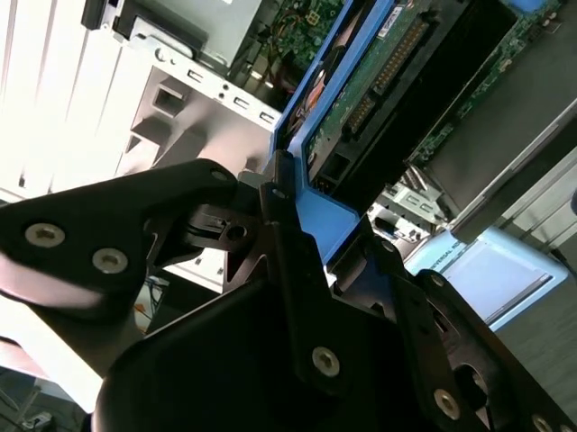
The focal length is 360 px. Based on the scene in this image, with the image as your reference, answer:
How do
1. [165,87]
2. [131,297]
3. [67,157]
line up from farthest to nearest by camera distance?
[67,157] > [165,87] > [131,297]

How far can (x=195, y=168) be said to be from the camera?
107 mm

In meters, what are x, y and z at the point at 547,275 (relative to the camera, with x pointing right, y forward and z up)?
(0.388, 0.527, -0.093)

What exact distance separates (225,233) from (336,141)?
0.05m

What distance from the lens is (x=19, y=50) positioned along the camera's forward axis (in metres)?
0.42

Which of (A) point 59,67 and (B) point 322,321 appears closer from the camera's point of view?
(B) point 322,321

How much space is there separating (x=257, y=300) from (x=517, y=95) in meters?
0.38

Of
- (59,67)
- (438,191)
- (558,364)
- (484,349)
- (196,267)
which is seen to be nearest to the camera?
(484,349)

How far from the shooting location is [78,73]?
0.43 m

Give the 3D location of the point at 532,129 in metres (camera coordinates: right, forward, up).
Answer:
(0.201, 0.290, 0.070)

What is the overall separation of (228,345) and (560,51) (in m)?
0.40

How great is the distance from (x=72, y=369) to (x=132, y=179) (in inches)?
1.80

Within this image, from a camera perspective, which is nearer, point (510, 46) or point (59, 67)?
point (510, 46)

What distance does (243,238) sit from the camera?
0.11 m

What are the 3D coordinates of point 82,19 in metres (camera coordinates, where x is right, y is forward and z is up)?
(-0.140, 0.240, 0.133)

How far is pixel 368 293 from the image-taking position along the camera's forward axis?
0.11 meters

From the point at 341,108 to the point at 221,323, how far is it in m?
0.10

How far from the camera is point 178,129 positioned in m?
0.45

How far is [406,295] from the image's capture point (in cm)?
9.6

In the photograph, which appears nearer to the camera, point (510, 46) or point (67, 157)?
point (510, 46)

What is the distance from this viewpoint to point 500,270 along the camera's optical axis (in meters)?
0.52

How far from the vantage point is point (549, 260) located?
51.8 centimetres
